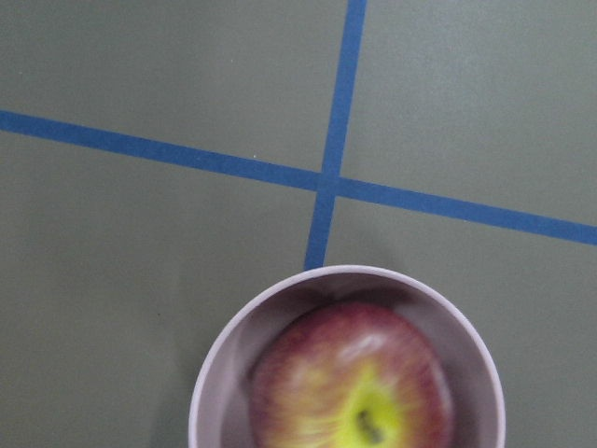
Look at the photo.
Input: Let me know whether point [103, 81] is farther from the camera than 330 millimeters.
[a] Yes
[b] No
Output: b
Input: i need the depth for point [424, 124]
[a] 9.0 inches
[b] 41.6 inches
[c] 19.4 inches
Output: a
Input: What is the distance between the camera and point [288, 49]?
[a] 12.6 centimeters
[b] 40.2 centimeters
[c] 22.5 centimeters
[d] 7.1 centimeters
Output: c
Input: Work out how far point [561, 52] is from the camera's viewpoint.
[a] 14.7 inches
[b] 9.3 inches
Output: b
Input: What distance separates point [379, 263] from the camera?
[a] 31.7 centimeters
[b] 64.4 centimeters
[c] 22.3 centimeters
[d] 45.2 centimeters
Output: c
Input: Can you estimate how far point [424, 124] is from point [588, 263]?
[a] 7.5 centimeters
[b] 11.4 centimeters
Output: b
